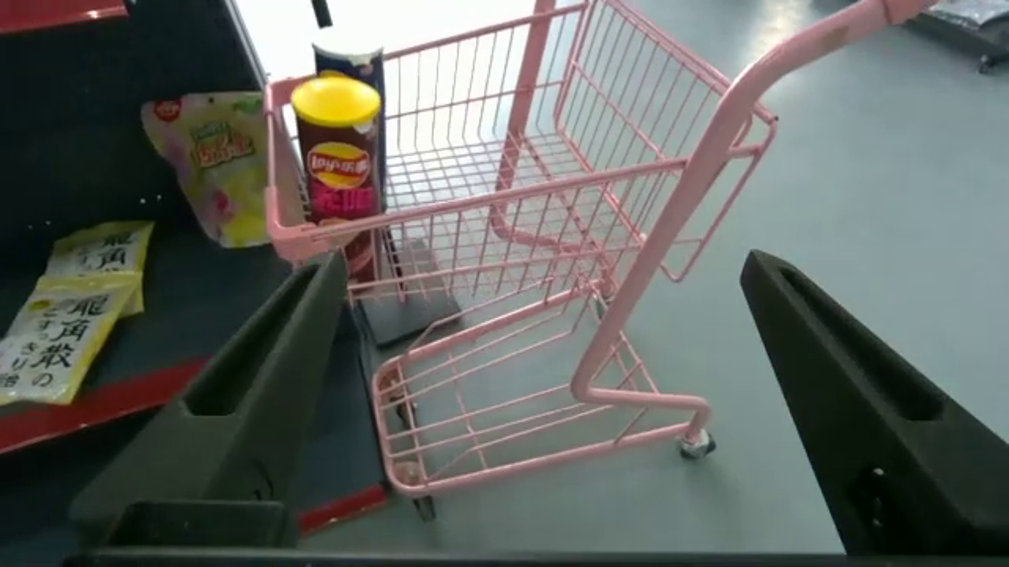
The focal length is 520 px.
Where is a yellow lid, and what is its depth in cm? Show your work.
Location: (335, 101)
Edge pixels: (292, 101), (380, 101)
Apparent size = 380 - 292 = 88 px
Actual size ~ 6.7 cm
Distance = focal length * actual size / apparent size = 520 * 6.7 / 88 = 39.6 cm
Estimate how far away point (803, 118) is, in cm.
180.0
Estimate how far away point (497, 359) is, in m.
1.169
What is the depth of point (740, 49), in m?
2.249
